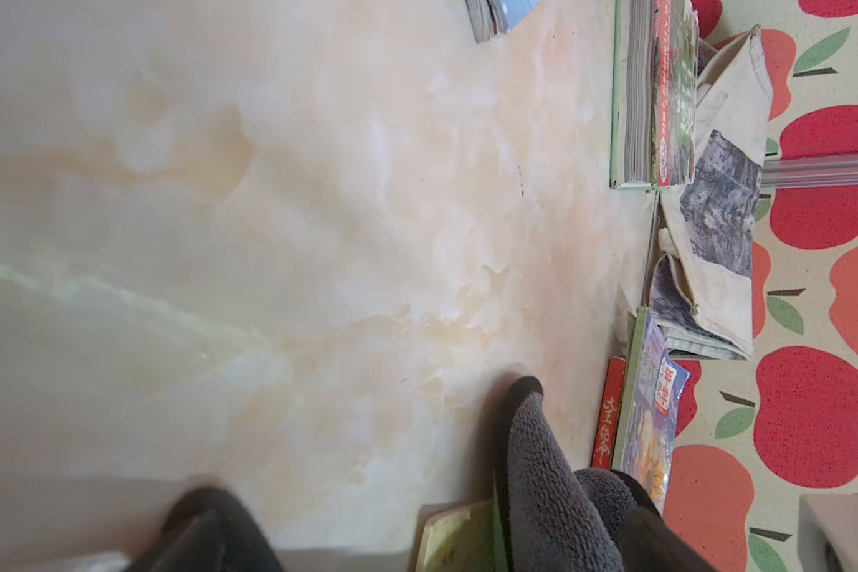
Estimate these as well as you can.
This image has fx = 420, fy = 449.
In the wrist camera view, aligning the jaws with the book at (x=654, y=75) takes a move of 180 mm right and 81 mm up.
The Euclidean distance from the gripper fingertips to the grey fleece cloth at (x=567, y=508) is 87 mm.
The forward distance from the fingertips along the gripper's pointing direction to the book at (x=654, y=75) is 294 mm.
